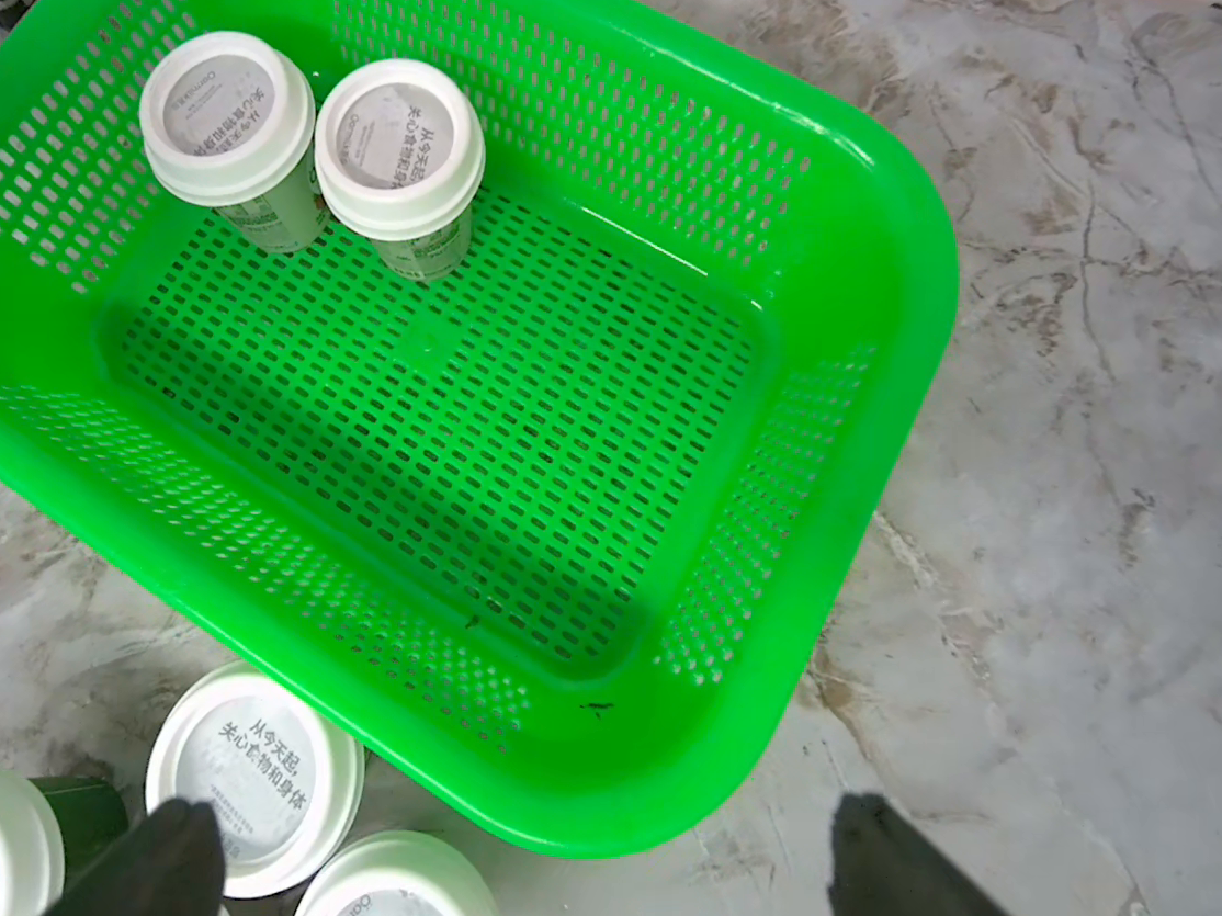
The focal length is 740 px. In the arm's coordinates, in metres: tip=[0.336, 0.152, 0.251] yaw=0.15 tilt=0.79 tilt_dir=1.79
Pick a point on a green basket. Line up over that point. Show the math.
Green basket: pixel (508, 497)
Going straight down, the gripper lands at: (564, 737)
Gap right in the image ~ -0.026 m
Gap up in the image ~ 0.092 m
Image right, in the arm's axes = (cos(yaw), sin(yaw)) = (cos(0.15), sin(0.15)) = (0.989, 0.149)
Image up, in the arm's axes = (-sin(yaw), cos(yaw)) = (-0.149, 0.989)
Move = gap right * image right + gap up * image up = -0.026 * (0.989, 0.149) + 0.092 * (-0.149, 0.989) = (-0.039, 0.087) m
Target = tip + move = (0.336, 0.152) + (-0.039, 0.087) = (0.297, 0.239) m
Length of the move = sqrt((-0.039)**2 + 0.087**2) = 0.095 m
Lined up to begin with (within 0.02 m)? 0.095 >= 0.02, so no
